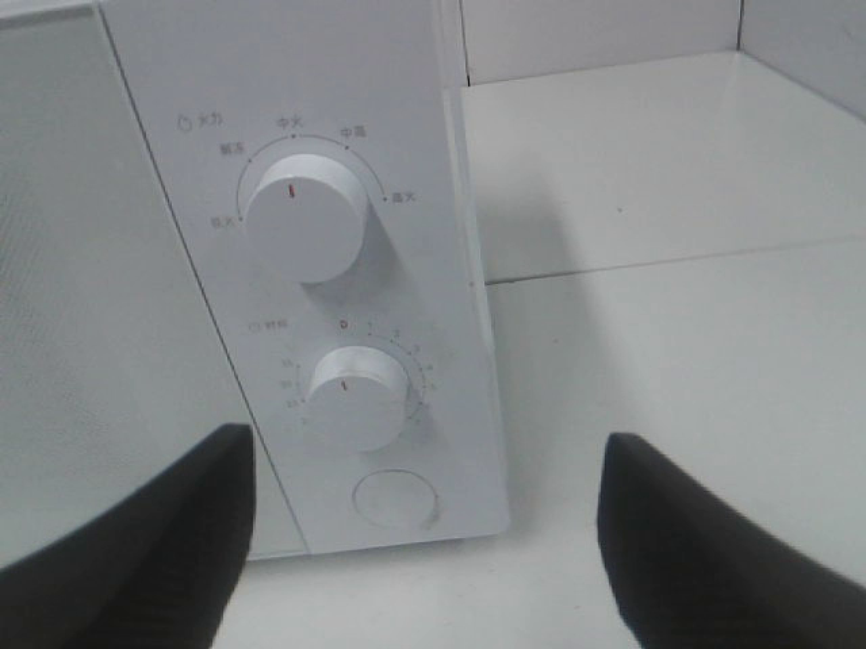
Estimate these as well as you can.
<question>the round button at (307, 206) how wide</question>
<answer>roughly 35 mm</answer>
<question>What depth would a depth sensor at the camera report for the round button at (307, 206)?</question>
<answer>roughly 204 mm</answer>
